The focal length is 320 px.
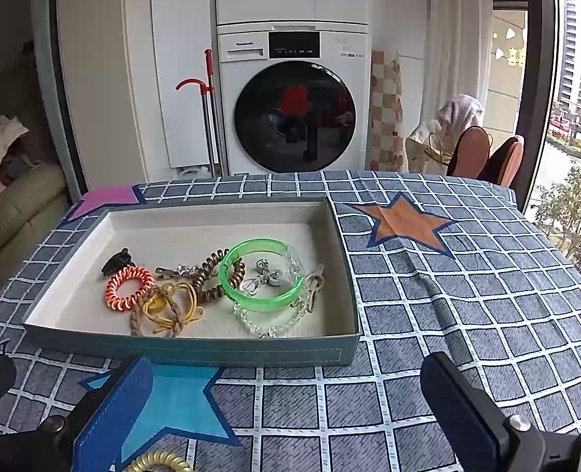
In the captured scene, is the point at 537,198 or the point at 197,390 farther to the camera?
the point at 537,198

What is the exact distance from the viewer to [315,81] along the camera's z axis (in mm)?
1160

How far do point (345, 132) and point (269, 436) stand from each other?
49.99 inches

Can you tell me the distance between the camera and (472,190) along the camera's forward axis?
1.593ft

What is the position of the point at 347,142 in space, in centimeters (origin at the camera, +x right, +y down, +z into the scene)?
(24.2, -40.2, 130.7)

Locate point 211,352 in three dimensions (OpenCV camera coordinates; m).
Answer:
(-0.055, 0.080, 0.207)

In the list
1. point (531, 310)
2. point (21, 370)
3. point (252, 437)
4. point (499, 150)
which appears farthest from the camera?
point (499, 150)

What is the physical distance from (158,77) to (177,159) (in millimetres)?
382

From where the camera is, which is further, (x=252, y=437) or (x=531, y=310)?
(x=531, y=310)

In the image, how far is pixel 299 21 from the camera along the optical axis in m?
1.022

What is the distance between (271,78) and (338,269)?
1.075 m

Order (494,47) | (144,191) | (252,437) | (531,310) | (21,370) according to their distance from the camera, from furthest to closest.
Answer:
1. (494,47)
2. (144,191)
3. (531,310)
4. (21,370)
5. (252,437)

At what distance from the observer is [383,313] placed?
0.861ft

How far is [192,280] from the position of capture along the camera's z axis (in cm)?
29.8

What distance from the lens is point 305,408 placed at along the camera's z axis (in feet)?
0.622

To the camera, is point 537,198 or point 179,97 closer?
point 537,198

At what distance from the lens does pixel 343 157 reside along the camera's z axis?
135.3 centimetres

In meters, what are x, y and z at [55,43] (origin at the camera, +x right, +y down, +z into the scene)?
(-0.789, -0.687, 0.713)

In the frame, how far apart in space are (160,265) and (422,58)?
1.498m

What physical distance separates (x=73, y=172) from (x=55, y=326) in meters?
0.999

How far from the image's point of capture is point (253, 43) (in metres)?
1.060

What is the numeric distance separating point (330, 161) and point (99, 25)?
1.064 m

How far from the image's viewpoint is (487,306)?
0.263 metres
